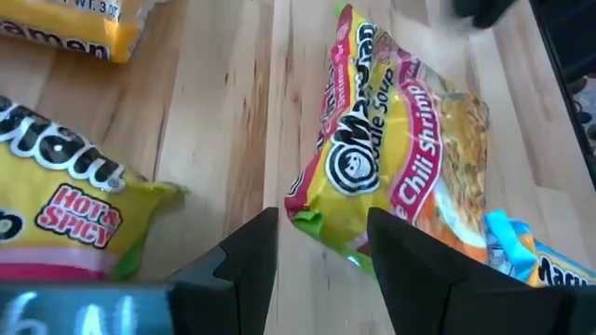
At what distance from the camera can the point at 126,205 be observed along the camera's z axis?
0.084 metres

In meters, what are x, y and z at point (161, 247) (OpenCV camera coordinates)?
(-0.051, 0.029, 0.111)

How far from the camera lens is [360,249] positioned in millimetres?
115

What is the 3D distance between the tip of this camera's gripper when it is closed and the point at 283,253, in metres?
0.032

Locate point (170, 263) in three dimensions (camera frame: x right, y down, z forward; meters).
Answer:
(-0.048, 0.035, 0.111)

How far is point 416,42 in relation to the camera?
22.6 centimetres

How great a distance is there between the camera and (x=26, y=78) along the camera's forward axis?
0.359ft

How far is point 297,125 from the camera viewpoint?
156 mm

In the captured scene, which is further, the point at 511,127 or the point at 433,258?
the point at 511,127

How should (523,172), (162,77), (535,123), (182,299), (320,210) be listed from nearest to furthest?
1. (182,299)
2. (320,210)
3. (162,77)
4. (523,172)
5. (535,123)

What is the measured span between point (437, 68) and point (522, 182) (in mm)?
109

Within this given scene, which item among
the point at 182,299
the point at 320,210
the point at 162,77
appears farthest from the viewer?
the point at 162,77

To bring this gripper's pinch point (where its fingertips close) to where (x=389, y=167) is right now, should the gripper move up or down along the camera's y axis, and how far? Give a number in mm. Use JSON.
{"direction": "up", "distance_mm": 20}

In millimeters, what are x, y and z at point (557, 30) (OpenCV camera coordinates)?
(1640, -893, 1904)

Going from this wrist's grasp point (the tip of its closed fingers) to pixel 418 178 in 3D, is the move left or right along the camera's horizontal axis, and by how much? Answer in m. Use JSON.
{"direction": "right", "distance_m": 0.044}

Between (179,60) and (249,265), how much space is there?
0.112 m

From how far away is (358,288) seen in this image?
5.54 inches

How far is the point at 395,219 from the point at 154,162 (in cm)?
9.3

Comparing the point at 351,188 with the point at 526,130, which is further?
the point at 526,130

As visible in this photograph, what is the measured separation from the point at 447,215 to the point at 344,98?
7.2 centimetres

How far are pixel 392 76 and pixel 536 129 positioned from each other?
0.649ft

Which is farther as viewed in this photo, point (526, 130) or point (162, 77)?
point (526, 130)

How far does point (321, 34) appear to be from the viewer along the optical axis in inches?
7.28

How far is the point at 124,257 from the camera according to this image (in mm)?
88

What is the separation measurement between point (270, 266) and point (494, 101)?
0.249m

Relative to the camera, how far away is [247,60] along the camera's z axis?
155mm

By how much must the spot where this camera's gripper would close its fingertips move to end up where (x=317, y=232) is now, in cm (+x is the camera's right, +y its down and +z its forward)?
(-0.4, 0.3, 0.0)
